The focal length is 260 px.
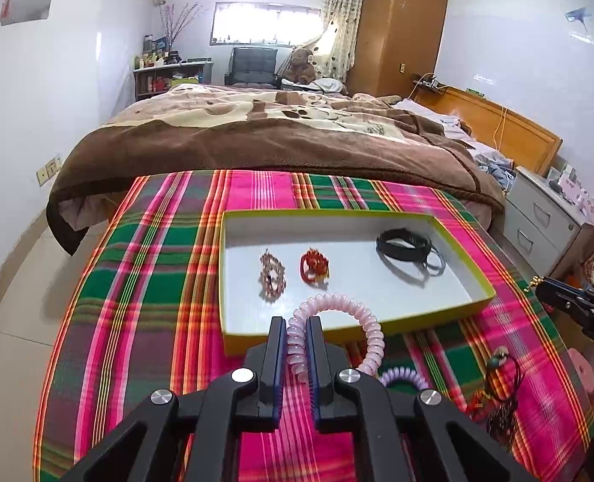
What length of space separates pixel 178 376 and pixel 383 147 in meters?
0.91

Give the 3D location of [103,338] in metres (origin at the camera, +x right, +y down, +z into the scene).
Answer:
(-0.162, 0.079, 0.164)

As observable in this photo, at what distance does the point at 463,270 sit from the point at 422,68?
2.41 meters

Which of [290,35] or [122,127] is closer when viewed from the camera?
[122,127]

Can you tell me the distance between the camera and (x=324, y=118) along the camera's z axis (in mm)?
1033

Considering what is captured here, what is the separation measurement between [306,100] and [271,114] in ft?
1.56

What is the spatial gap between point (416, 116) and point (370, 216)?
1.32 metres

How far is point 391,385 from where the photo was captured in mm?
176

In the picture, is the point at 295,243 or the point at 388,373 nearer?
the point at 388,373

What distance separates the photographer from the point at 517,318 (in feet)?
0.80

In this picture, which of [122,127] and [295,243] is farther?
[122,127]

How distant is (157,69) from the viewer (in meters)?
1.88

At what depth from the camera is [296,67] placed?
2.29 meters

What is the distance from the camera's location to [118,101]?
164.0cm

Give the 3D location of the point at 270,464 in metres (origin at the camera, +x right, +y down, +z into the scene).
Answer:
(-0.017, 0.141, 0.122)

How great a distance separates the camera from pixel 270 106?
3.460 feet

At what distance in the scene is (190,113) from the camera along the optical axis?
0.78 meters

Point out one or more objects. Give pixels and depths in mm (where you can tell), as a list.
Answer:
- pale beaded bracelet (273, 273)
- brown blanket (258, 136): 744 mm
- tray (232, 333): 160 mm
- black band (403, 244)
